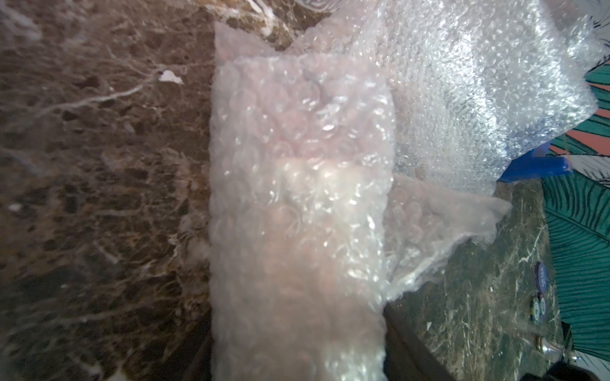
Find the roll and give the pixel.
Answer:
(296, 214)

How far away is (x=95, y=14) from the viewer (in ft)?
0.285

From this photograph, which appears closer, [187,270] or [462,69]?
[187,270]

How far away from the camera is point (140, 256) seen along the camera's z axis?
0.293 ft

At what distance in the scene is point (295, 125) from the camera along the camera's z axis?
0.069 meters

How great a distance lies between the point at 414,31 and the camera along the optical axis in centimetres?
20.4

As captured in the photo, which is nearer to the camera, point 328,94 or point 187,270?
point 328,94

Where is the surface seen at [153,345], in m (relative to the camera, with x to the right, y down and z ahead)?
(-0.061, 0.063, 0.089)

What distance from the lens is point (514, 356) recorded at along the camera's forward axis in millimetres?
298

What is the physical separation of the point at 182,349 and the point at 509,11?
12.44 inches

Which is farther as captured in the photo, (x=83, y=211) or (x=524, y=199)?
(x=524, y=199)

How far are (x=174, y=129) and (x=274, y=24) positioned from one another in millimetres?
86

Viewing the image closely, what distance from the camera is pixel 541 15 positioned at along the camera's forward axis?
18.0 centimetres

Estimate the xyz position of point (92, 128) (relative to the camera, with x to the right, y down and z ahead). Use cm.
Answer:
(-8.2, -2.1, 8.4)

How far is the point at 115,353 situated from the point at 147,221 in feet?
0.158

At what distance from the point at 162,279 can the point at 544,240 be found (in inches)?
25.10

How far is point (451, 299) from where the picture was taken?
0.719ft

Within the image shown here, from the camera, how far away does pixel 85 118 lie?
0.083 meters
